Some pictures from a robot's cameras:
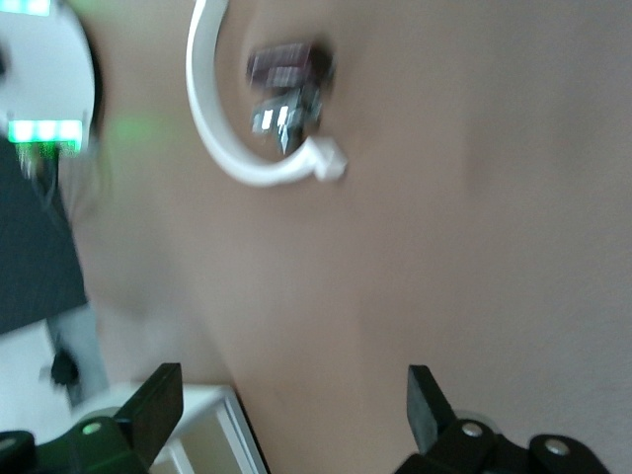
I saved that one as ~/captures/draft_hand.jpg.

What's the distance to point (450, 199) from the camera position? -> 24 centimetres
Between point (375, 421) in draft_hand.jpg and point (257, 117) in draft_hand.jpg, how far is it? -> 28 centimetres
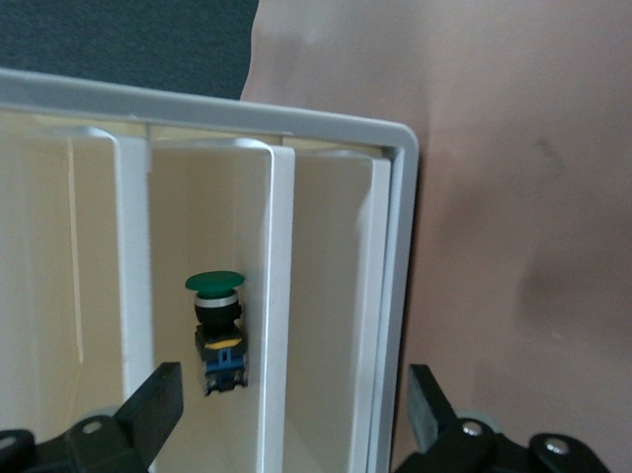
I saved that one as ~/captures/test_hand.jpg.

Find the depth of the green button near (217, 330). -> 26 centimetres
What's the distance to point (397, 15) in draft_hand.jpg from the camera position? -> 23 centimetres
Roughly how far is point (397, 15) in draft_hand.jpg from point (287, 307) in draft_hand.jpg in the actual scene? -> 26 centimetres
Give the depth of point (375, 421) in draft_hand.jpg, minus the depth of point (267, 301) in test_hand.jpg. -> 14 centimetres
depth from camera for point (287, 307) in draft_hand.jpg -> 37 centimetres
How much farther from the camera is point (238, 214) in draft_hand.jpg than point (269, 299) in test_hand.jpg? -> 18 centimetres
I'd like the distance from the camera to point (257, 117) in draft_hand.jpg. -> 30 centimetres
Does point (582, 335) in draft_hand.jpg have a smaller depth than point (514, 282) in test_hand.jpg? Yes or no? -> No
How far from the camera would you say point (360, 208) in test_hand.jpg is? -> 24 centimetres
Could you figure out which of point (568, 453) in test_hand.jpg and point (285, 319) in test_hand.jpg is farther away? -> Point (285, 319) in test_hand.jpg
